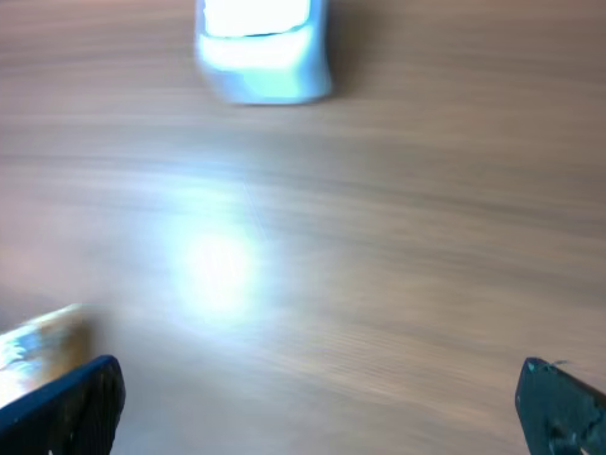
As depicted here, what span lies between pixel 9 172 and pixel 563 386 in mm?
606

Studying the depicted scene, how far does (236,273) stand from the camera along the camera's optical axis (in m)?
0.37

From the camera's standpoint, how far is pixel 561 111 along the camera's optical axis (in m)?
0.31

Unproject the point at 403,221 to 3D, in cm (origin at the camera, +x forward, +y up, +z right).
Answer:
(33.0, 0.5, 8.2)

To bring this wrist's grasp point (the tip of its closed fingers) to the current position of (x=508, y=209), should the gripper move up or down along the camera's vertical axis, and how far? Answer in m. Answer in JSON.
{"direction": "up", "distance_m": 0.049}

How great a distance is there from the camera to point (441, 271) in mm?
309

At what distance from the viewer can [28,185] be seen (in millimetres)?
494

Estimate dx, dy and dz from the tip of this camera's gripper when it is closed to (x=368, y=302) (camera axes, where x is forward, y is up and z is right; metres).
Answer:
(0.226, -0.024, 0.047)

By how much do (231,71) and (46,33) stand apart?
0.37 m

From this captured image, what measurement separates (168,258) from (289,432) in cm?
19.3

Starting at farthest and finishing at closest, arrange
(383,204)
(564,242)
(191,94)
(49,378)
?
(191,94)
(49,378)
(383,204)
(564,242)

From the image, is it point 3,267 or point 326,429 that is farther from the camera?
point 3,267

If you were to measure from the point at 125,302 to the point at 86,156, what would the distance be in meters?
0.19

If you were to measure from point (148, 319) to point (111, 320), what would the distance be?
0.138 feet

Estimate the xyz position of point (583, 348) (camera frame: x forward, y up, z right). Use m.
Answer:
(0.263, -0.081, 0.188)

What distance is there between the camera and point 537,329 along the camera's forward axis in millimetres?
276

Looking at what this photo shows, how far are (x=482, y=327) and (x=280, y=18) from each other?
293 millimetres

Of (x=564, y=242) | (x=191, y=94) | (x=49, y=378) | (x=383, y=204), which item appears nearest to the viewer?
(x=564, y=242)

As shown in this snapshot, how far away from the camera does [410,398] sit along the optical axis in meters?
0.29

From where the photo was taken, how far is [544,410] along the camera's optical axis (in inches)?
3.21

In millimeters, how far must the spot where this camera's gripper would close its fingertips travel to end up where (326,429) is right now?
241

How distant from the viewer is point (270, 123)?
1.318ft

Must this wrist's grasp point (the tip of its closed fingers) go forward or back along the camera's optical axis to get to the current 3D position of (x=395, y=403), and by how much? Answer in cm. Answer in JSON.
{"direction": "forward", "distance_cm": 19.9}

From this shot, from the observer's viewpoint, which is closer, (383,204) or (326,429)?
(326,429)

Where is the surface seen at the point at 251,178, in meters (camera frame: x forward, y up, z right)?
(0.390, 0.046, -0.048)

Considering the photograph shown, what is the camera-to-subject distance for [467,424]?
0.27 m

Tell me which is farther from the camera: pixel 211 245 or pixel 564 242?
pixel 211 245
